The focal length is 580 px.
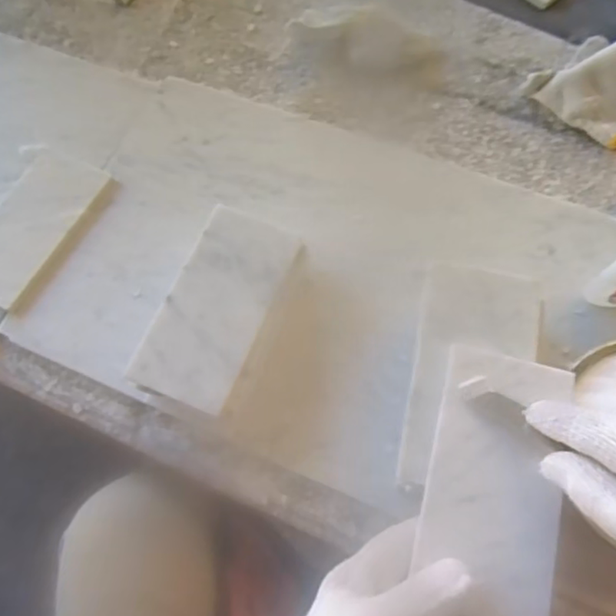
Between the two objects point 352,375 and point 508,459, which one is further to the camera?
point 352,375

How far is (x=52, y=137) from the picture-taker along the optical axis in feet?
1.861

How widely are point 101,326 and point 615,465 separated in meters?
0.394

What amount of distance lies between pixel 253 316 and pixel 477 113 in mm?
307

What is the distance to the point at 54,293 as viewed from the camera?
504 millimetres

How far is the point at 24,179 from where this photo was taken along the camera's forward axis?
551mm

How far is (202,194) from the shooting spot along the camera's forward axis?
0.525 m

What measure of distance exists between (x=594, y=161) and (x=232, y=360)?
0.380 m

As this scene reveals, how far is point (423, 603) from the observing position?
30.6 cm

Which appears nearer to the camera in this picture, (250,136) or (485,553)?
(485,553)

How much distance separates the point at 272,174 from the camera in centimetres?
53.5

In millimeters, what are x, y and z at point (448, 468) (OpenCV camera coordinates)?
(85, 96, 350)

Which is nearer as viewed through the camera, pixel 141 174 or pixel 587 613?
pixel 587 613

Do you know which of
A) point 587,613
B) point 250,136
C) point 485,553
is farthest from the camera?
point 250,136

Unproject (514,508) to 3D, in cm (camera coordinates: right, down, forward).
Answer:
(11.8, 11.5, 33.5)

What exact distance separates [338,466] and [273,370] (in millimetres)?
90

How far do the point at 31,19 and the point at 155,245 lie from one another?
33.9 cm

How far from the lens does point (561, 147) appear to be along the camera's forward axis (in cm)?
53.5

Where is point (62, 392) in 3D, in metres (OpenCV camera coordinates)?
(-0.207, 0.071, 0.490)

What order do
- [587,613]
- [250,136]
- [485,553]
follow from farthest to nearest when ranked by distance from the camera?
1. [250,136]
2. [587,613]
3. [485,553]

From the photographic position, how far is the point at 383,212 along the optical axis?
0.516 meters

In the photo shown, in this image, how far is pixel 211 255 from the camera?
44.2 centimetres

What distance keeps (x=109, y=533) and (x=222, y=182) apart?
31.6cm
